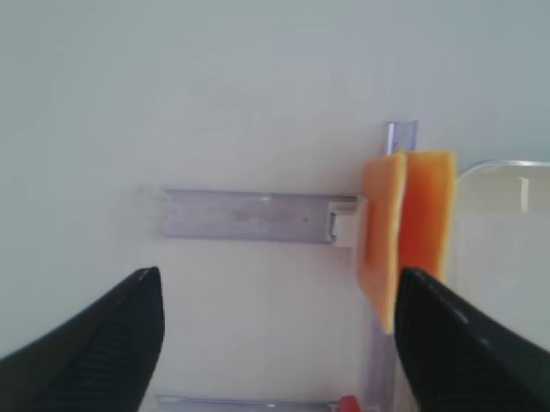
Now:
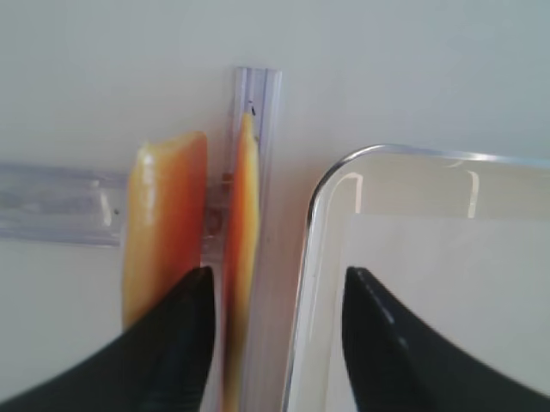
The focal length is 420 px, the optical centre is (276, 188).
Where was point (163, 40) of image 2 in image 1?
[341, 109]
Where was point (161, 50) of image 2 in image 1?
[339, 115]
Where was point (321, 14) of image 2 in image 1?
[440, 86]
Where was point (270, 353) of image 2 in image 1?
hidden
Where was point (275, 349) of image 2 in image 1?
hidden
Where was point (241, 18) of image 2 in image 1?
[389, 93]
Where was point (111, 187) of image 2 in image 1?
[305, 203]
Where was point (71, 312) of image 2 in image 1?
[276, 292]
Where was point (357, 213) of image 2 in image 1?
[472, 214]
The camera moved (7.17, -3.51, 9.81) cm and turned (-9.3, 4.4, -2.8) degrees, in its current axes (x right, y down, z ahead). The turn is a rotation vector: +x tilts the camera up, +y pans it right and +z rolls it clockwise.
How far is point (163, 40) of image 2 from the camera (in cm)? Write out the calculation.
In image 1: (341, 109)
Lens distortion: small
With the camera's turn undone = (341, 109) rotated by (9.3, -4.4, 2.8) degrees = (316, 39)
Shift in x = 316 - 163 = 153 px
Pixels from centre = 316 - 276 = 40 px
Depth = (focal length * move right - pixels from centre * move ahead) / shift = (420 * 7.17 - 40 * 9.81) / 153 = (3011.4 - 392.4) / 153 = 2619 / 153 = 17.1 cm
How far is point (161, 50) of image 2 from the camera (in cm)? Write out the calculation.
In image 1: (339, 115)
Lens distortion: small
With the camera's turn undone = (339, 115) rotated by (9.3, -4.4, 2.8) degrees = (314, 46)
Shift in x = 314 - 161 = 153 px
Pixels from centre = 314 - 276 = 38 px
Depth = (focal length * move right - pixels from centre * move ahead) / shift = (420 * 7.17 - 38 * 9.81) / 153 = (3011.4 - 372.78) / 153 = 2638.62 / 153 = 17.2 cm
